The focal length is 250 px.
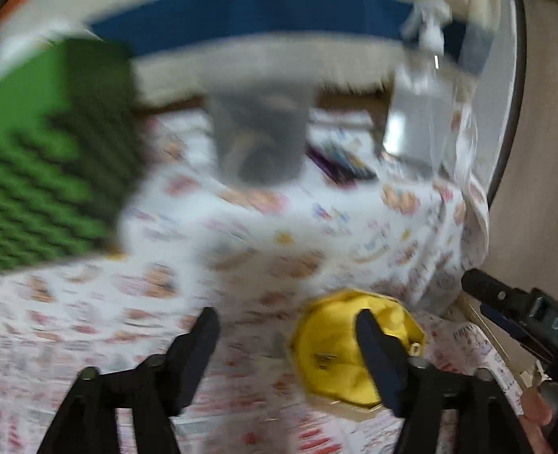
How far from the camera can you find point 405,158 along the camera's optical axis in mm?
247

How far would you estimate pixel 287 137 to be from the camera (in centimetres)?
17.1

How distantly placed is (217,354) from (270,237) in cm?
13.1

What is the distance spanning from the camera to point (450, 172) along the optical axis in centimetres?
22.8

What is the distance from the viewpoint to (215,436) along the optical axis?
14.7cm

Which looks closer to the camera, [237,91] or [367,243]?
[237,91]

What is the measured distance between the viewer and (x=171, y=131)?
8.71 inches

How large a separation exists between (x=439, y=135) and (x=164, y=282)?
0.31 metres

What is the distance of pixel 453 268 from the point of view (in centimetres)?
30.8

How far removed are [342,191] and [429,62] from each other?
0.560ft

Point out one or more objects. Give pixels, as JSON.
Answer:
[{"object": "box", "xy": [350, 340]}]

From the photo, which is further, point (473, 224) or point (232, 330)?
point (473, 224)

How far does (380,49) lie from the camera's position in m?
0.18

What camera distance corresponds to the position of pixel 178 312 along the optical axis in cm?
20.9

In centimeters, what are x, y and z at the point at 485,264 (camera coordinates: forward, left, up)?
(25.2, -28.9, -4.5)

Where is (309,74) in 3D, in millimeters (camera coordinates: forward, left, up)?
(146, -20, 106)

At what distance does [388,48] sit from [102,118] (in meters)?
0.26
